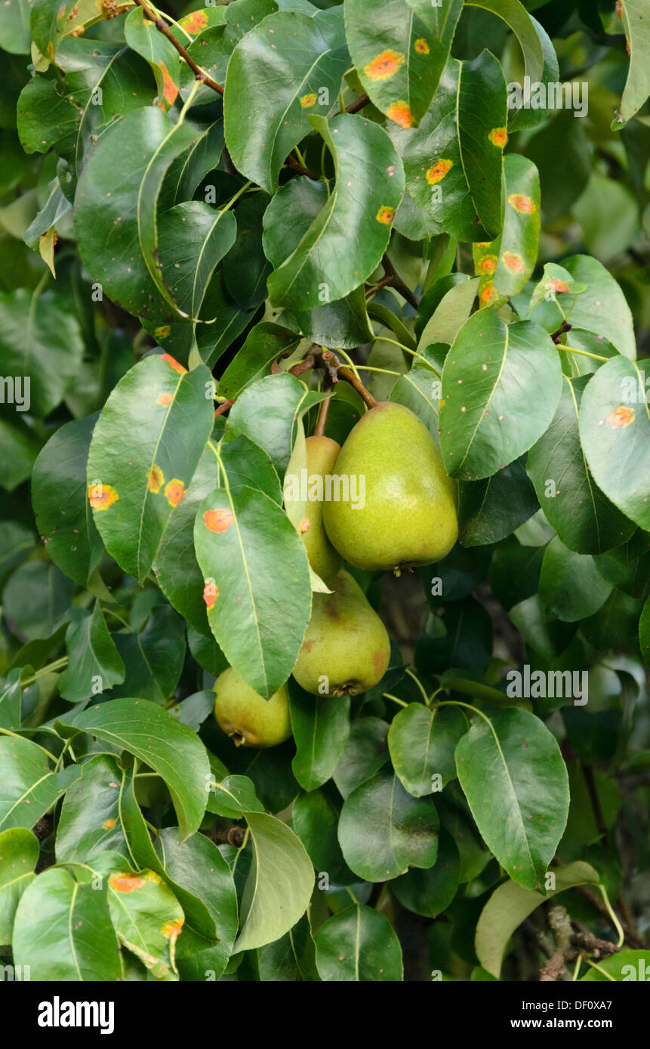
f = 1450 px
From the viewpoint of this photo, the green leaf @ column 153, row 457 is 660 mm away.
The estimated depth of the green pear @ column 392, row 493 from the camera is 701 mm.
Along the camera's viewing axis, the surface at column 158, row 725 is 696 mm out.
In camera coordinates, the surface at column 338, row 479 has a depth of 722 mm.
The picture puts the surface at column 120, row 490 at a depth of 655 mm.
Judging by eye, the surface at column 67, row 839 is 681 mm from the camera.
